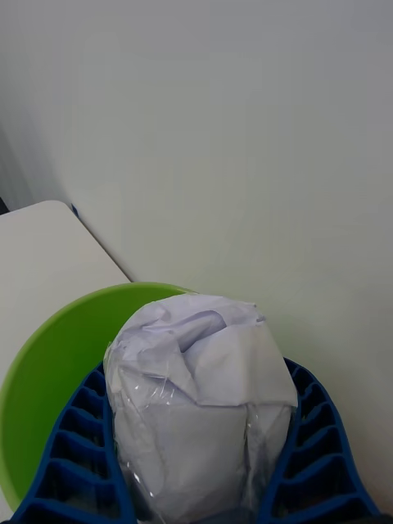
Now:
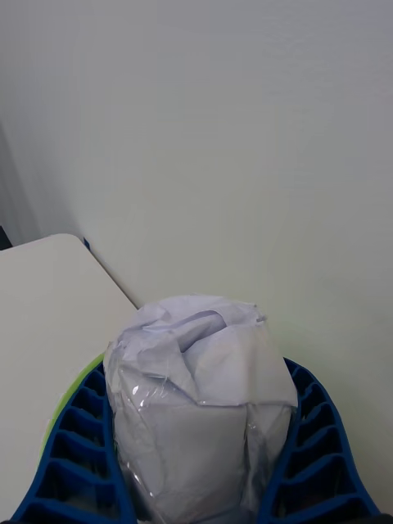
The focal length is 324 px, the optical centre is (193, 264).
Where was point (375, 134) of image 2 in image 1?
[315, 77]
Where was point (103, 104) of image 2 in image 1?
[72, 61]
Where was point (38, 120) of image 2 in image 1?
[18, 83]
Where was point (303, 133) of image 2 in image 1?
[250, 80]
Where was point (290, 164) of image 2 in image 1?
[241, 115]
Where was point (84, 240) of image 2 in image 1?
[72, 206]
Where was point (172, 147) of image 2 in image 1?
[137, 104]
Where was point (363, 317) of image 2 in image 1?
[314, 269]
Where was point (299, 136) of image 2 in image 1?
[247, 84]
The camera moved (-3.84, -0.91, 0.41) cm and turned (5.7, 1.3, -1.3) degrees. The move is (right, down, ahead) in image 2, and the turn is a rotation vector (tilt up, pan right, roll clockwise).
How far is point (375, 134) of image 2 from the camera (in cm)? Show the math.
Same point in image 1: (315, 77)
Lens distortion: small
Without the rotation = (315, 77) rotated by (-5.7, -1.3, 1.3) degrees = (305, 122)
Parallax in x = 305 - 375 = -70 px
Pixels from centre = 305 - 193 = 112 px
Depth = (focal length * move right - pixels from centre * move ahead) / parallax = (324 * (-3.84) - 112 * 0.41) / (-70) = (-1244.16 - 45.92) / (-70) = -1290.08 / (-70) = 18.4 cm
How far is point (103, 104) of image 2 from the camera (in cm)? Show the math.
Same point in image 1: (72, 61)
Lens distortion: too large to triangulate
Depth by eye ~ 41.2 cm
